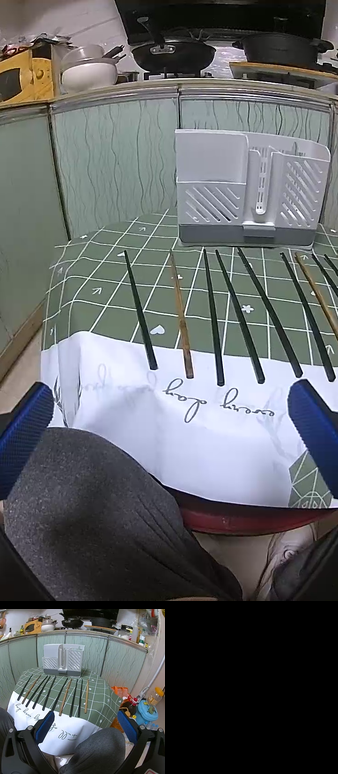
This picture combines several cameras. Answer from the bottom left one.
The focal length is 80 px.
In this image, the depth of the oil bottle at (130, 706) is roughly 22.4 in.
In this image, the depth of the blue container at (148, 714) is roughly 19.9 in.
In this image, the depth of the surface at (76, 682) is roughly 16.2 in.
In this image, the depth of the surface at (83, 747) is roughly 6.7 in.
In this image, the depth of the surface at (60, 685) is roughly 14.9 in.
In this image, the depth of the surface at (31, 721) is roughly 8.0 in.
